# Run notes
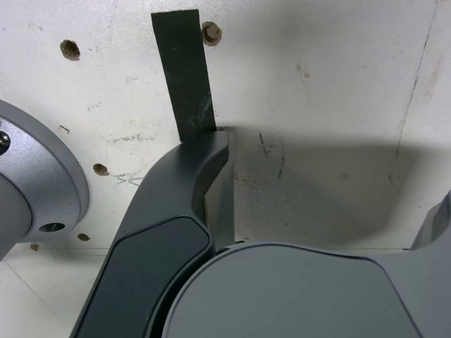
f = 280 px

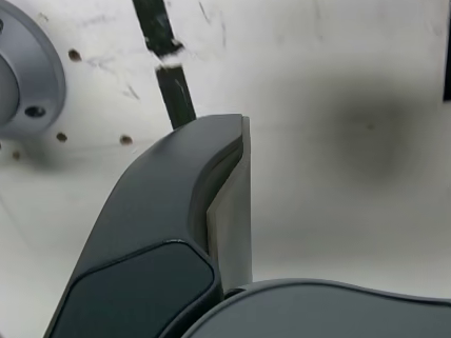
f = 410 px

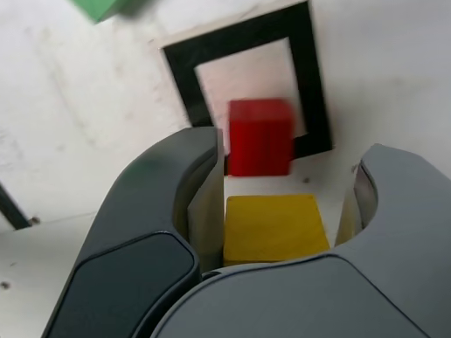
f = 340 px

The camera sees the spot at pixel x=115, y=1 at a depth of 171 mm.
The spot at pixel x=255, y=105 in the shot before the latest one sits 281 mm from the camera.
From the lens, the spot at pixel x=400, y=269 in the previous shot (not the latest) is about 354 mm away.
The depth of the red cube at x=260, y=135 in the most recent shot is 210 mm.
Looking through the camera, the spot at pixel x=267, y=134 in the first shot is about 134 mm away.
